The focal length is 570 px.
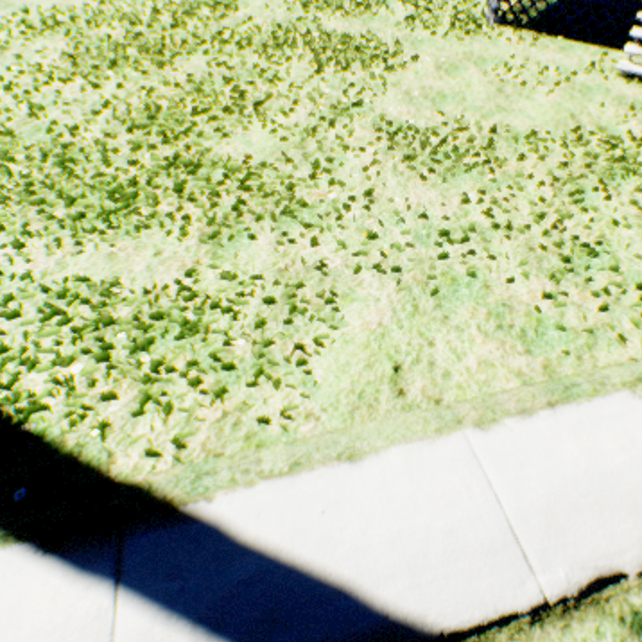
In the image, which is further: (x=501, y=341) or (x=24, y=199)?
(x=24, y=199)

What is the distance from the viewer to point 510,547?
341 centimetres

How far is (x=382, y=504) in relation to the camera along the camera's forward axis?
12.0 ft

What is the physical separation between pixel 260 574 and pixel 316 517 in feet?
1.42

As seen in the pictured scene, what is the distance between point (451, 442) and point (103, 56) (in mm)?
8588

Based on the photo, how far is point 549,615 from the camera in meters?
3.13

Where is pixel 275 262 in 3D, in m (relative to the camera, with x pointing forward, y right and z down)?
(5.48, -0.40, -0.56)

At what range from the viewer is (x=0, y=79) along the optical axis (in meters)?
8.66

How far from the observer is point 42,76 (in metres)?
8.88

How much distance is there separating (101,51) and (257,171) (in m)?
4.74

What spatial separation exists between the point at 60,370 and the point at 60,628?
6.26 feet

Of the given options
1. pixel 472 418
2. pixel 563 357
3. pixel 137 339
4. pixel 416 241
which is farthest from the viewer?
pixel 416 241

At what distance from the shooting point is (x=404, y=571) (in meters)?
3.37

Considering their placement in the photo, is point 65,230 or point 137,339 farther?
point 65,230

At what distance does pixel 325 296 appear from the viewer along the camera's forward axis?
5.19 meters

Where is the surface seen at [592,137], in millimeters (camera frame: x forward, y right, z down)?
(7329, 3769, -2552)

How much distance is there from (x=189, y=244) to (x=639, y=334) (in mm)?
4274

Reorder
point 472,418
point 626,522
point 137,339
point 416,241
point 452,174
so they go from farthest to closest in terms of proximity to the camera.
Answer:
point 452,174 → point 416,241 → point 137,339 → point 472,418 → point 626,522

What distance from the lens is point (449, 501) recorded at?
3.64 m

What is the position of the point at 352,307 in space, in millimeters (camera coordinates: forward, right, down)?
(5080, 297, -130)

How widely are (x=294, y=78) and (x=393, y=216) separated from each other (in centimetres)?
405

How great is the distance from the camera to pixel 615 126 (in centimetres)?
756
